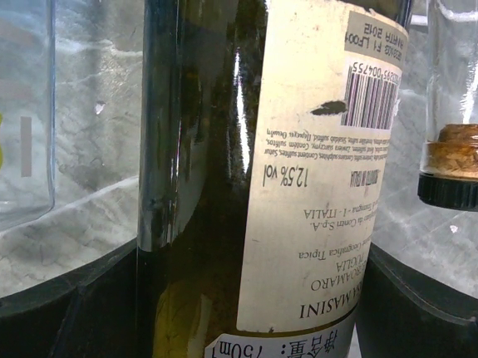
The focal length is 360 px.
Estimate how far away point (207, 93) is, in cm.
7.7
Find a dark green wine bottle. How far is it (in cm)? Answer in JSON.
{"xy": [272, 74], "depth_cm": 7.4}
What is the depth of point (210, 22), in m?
0.074
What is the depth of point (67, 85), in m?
0.148
